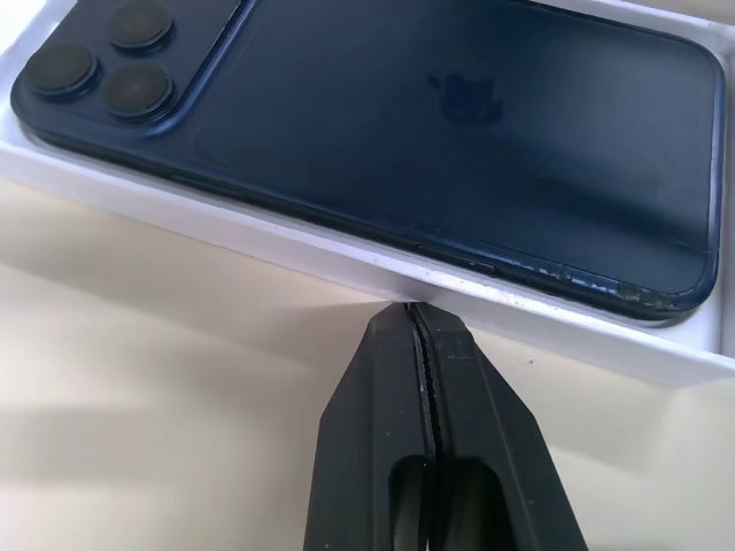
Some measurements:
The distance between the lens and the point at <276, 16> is 11.0cm.
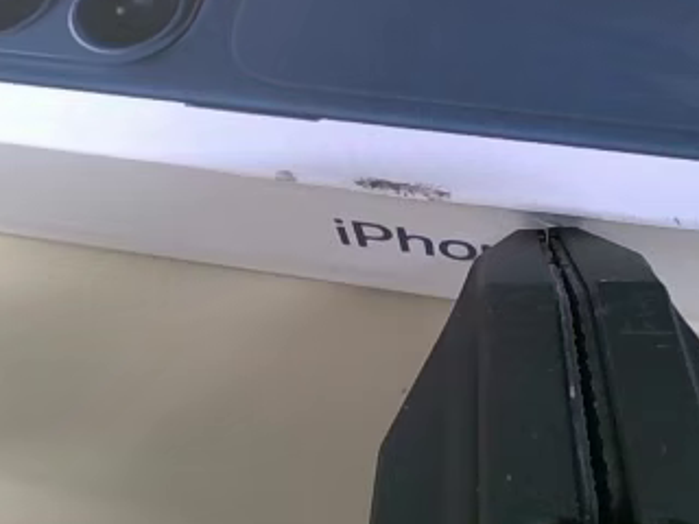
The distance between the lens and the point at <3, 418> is 13.3cm.
